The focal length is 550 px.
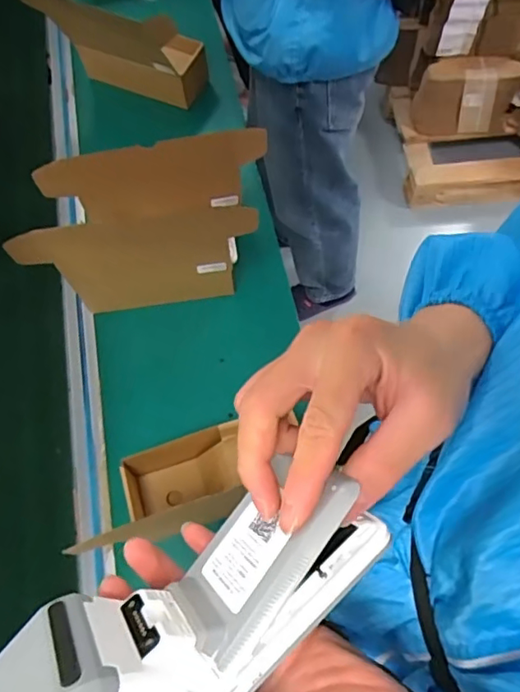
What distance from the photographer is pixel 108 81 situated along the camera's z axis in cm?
104.5

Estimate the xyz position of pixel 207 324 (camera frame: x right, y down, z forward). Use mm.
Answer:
(-78, -32, 816)

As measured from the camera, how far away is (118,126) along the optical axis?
1.041 meters

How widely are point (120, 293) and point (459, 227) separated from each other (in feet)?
4.805

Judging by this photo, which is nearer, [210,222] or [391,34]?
[210,222]

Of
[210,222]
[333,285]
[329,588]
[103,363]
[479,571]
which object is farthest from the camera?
[333,285]

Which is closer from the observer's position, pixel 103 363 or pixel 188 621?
pixel 188 621

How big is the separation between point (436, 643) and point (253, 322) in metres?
0.510

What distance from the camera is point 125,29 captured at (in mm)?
881

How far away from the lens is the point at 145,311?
821mm

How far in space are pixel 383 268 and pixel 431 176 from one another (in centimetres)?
33.7

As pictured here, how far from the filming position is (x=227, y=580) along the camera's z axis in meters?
0.275

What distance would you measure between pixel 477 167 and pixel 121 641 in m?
1.892

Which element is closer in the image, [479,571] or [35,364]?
[479,571]

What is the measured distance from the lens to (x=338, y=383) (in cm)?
26.9

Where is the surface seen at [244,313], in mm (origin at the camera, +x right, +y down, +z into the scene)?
(-24, -49, 832)

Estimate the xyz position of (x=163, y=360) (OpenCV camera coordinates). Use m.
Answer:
(-0.136, 0.020, 0.780)

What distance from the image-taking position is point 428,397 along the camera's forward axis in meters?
0.277

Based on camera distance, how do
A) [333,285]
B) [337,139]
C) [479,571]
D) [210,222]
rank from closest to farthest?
[479,571] → [210,222] → [337,139] → [333,285]

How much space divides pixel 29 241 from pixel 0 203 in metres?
0.383

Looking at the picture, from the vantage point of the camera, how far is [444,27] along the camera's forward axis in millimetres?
1701

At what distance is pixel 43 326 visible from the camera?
2.858ft

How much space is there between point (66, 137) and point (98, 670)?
966 millimetres
